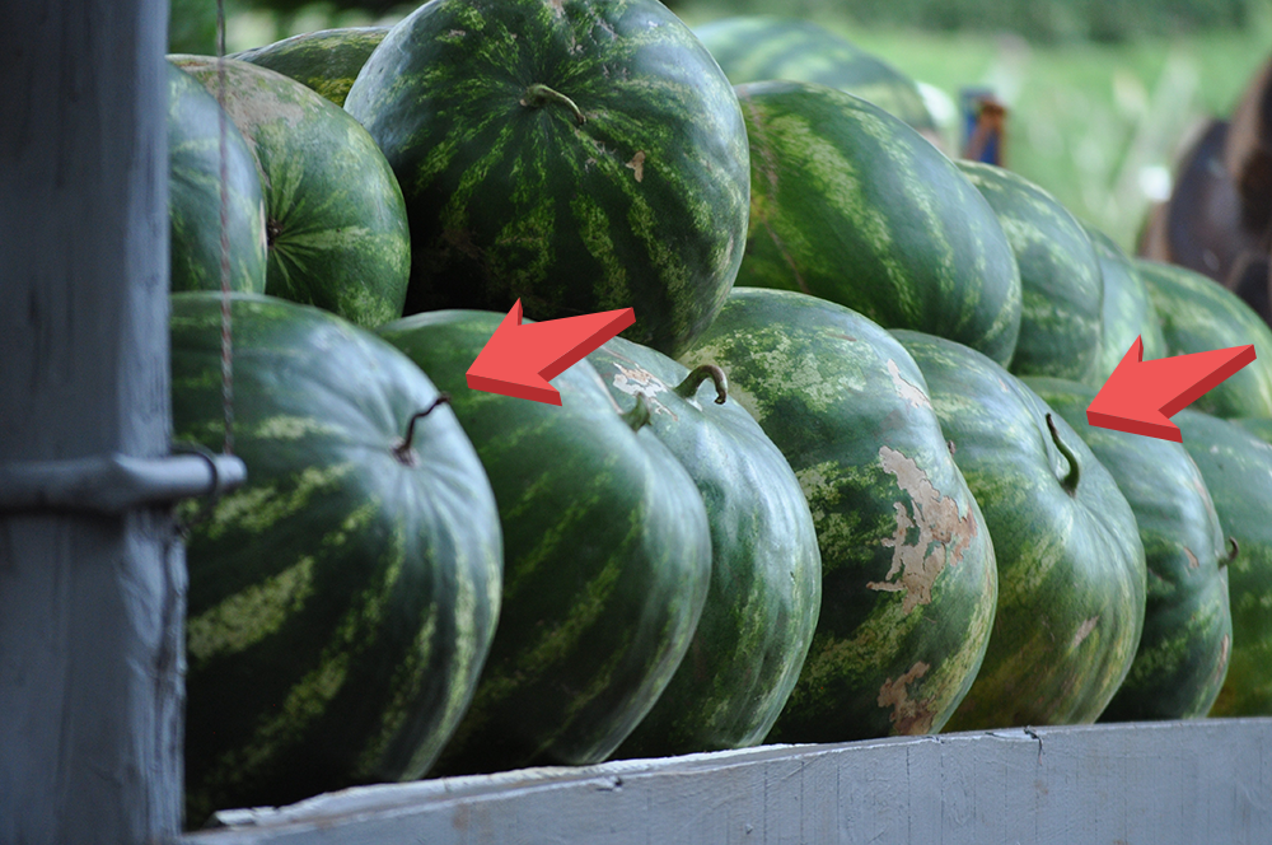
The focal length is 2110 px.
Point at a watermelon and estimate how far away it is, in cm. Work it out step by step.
Location: (324, 560)
Edges: (313, 308), (332, 789)
Span in the image = sqrt((332 - 313)^2 + (789 - 308)^2) = 481 px
Actual span: about 26.0 cm
Distance = focal length * actual span / span in the image = 2110 * 26.0 / 481 = 114.1 cm
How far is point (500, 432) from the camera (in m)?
1.289
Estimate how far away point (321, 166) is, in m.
1.459
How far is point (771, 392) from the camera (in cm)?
168.2
